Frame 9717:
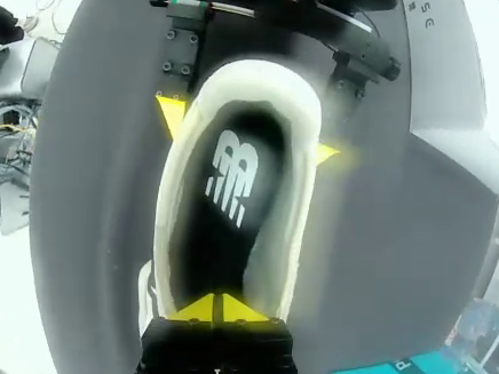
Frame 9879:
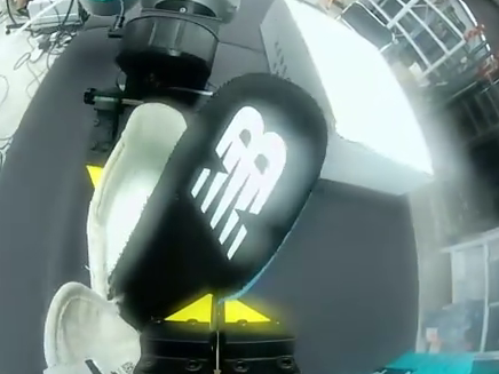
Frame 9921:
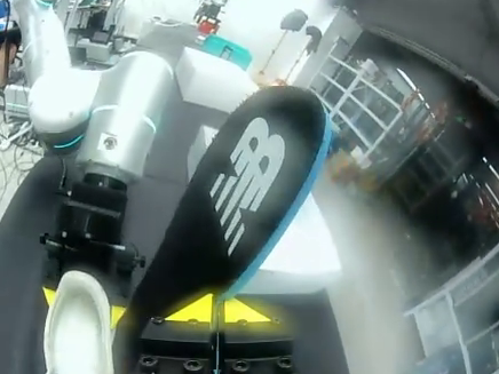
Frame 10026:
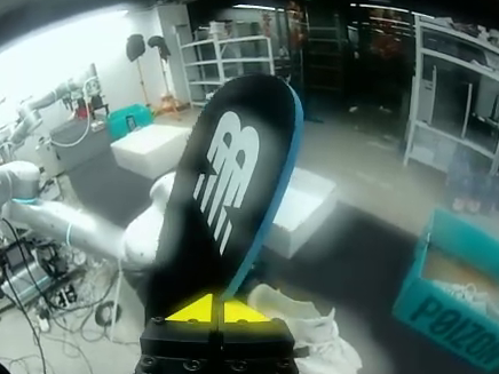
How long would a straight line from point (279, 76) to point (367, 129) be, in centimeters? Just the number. 160.1
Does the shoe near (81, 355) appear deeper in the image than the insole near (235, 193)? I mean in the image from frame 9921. Yes
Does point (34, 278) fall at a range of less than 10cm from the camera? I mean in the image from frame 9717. No
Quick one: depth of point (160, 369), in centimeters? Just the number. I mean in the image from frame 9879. 5.9
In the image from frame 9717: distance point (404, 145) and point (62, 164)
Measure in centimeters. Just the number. 34.1
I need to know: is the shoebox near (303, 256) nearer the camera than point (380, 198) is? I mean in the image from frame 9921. Yes
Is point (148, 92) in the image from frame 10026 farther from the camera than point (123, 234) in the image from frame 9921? Yes
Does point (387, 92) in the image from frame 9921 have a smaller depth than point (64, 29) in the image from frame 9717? No
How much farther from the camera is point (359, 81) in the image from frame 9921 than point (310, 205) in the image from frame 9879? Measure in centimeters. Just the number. 321.3
